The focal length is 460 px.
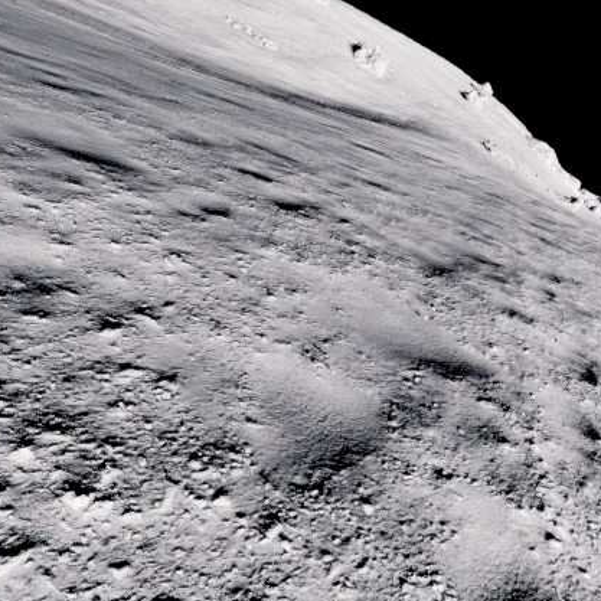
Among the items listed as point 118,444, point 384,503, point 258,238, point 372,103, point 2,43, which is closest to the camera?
point 118,444

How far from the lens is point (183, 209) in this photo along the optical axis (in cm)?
465

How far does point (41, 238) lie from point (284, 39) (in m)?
57.1

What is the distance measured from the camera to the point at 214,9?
47.9 metres

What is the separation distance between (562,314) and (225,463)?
6162mm

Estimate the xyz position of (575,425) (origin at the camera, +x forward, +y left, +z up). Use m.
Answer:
(3.94, -2.41, -1.08)

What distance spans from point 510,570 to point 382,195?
7.40 metres

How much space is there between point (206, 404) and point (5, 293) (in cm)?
129

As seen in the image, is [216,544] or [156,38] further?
[156,38]

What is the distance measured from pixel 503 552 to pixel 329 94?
46.1 m

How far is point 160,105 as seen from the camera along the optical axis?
8559 millimetres

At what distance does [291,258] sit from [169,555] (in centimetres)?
305

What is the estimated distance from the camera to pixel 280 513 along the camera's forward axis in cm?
222

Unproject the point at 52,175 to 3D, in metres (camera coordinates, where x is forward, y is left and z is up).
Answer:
(4.23, 2.15, 1.13)

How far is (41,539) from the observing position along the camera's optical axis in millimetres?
1817

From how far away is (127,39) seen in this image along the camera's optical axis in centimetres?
2106

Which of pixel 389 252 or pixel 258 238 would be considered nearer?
pixel 258 238

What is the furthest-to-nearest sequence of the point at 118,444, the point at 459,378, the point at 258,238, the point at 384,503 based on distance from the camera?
1. the point at 258,238
2. the point at 459,378
3. the point at 384,503
4. the point at 118,444

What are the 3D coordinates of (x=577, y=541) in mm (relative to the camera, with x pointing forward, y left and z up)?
(2767, -1654, -1412)

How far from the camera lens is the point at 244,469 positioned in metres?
2.35

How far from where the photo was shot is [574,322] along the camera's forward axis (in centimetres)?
663

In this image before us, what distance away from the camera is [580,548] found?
2.73m

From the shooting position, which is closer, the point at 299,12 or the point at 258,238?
the point at 258,238
